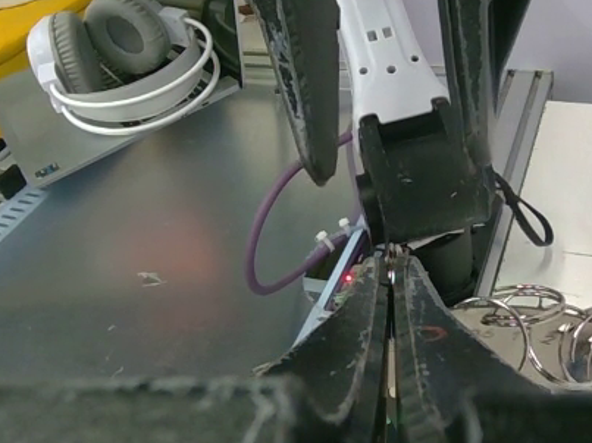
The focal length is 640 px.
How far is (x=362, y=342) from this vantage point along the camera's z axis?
0.09 m

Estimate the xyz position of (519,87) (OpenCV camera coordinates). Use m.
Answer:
(0.237, -0.143, 0.642)

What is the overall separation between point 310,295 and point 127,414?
47.2 centimetres

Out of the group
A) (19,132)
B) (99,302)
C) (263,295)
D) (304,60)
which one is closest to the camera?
(304,60)

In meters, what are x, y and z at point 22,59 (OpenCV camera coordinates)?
(-0.910, -0.553, 2.290)

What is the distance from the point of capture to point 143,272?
1.868 feet

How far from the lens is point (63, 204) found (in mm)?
673

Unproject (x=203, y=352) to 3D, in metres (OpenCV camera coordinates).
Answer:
(-0.065, 0.096, 0.487)

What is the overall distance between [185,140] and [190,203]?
0.11 m

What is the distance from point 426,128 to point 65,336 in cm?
33.3

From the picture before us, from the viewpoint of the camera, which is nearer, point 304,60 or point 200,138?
point 304,60

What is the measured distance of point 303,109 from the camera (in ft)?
0.51

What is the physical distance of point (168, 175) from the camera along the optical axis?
67.0cm

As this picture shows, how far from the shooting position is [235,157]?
0.67m

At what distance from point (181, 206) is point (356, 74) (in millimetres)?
272

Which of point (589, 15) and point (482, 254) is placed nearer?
point (482, 254)

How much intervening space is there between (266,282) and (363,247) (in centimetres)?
8.5

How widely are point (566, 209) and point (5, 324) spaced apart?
470mm

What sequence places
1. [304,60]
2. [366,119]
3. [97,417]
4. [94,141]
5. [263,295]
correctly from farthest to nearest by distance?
[94,141] → [263,295] → [366,119] → [304,60] → [97,417]

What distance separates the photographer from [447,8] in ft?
0.45

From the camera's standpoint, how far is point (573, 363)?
39.0cm

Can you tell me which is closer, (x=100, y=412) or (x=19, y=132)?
(x=100, y=412)

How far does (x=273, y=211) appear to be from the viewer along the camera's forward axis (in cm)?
59.0
